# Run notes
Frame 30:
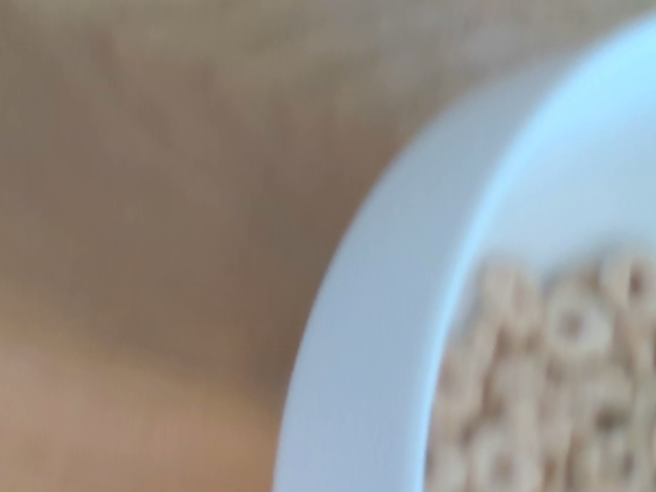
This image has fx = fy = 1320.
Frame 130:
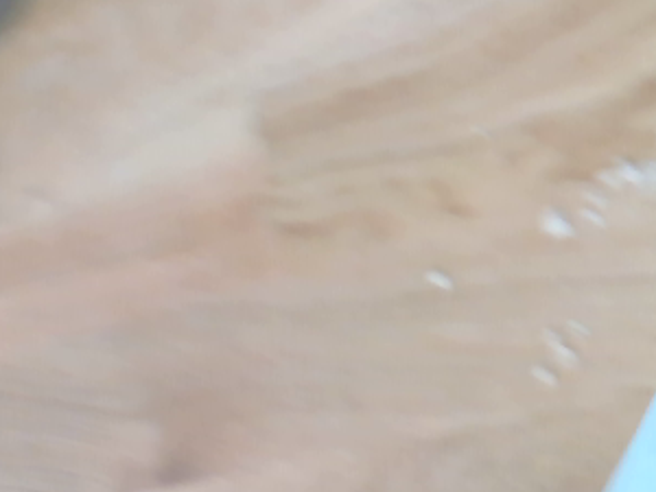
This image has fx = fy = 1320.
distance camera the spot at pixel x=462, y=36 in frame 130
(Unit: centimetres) 33.6 centimeters
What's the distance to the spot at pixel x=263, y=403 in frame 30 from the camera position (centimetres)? 20.7 centimeters
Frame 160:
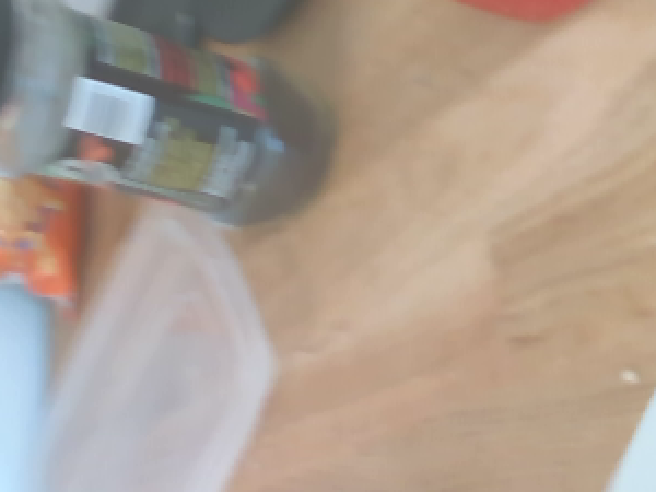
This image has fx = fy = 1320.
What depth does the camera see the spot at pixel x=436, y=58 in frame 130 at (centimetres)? 33.9 centimeters
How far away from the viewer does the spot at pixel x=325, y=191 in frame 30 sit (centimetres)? 22.0 centimeters
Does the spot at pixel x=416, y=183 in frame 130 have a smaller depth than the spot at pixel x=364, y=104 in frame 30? nope
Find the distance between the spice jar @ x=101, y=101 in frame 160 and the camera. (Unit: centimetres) 45.2 centimeters
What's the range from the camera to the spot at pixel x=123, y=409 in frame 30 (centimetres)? 19.3 centimeters
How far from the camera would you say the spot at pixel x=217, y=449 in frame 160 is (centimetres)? 51.3 centimeters
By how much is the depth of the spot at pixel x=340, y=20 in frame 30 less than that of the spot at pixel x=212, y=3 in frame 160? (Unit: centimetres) 38.1 centimeters
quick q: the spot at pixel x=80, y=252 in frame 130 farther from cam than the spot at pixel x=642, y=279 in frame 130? yep
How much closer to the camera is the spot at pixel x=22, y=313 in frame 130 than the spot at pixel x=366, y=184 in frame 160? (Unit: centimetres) 9.6 centimeters
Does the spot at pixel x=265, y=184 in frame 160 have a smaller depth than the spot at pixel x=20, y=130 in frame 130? nope
